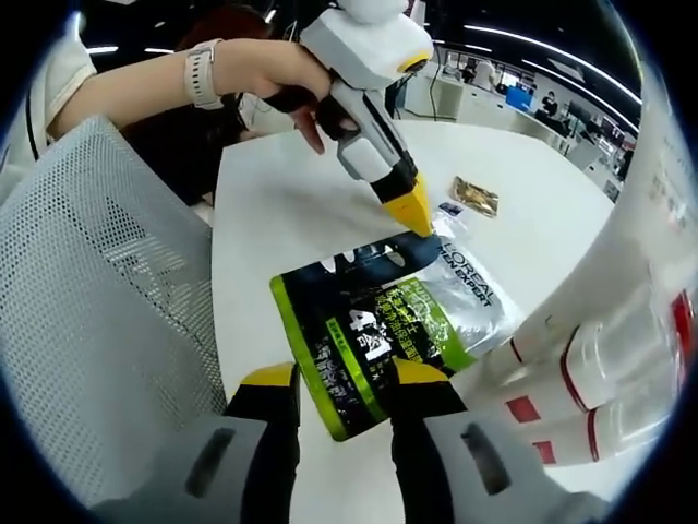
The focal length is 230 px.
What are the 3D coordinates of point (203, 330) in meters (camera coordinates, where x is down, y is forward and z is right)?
(0.050, 0.142, -0.105)

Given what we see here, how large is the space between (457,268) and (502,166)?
0.307 meters

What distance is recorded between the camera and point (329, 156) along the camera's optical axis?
0.951 feet

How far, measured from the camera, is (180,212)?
17.5 centimetres

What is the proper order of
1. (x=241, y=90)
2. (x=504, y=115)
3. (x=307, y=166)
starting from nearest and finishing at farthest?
(x=241, y=90)
(x=307, y=166)
(x=504, y=115)

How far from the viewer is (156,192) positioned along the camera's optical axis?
14.8 cm

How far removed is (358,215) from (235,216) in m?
0.122

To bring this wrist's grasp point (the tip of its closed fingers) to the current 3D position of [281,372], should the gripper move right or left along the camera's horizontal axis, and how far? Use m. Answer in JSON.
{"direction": "left", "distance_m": 0.041}

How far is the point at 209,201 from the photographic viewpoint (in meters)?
0.471

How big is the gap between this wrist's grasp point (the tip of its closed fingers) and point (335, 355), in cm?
1.7

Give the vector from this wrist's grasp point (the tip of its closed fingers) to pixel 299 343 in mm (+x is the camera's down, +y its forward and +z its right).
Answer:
(-7, 4, -39)

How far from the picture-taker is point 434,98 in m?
2.502

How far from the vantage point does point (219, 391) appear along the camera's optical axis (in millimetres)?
123

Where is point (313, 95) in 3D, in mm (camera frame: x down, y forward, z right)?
(-127, 140, -24)

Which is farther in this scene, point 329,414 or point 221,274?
point 221,274

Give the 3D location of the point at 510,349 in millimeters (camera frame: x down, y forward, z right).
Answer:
(48, 97, 91)

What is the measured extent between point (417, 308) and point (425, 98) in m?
3.545

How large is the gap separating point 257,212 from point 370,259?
0.122 metres

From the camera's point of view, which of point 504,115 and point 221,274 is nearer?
point 221,274

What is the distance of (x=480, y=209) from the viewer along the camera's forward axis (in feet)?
0.736

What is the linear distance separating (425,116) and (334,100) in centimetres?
352.8

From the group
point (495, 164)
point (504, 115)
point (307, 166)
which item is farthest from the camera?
point (504, 115)

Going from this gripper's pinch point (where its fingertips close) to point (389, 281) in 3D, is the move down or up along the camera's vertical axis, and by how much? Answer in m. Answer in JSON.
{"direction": "up", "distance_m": 0.043}

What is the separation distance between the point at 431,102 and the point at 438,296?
3.553m

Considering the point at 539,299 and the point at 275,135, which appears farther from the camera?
the point at 275,135

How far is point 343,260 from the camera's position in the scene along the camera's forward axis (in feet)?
0.563

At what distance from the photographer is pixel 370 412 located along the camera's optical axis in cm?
10.6
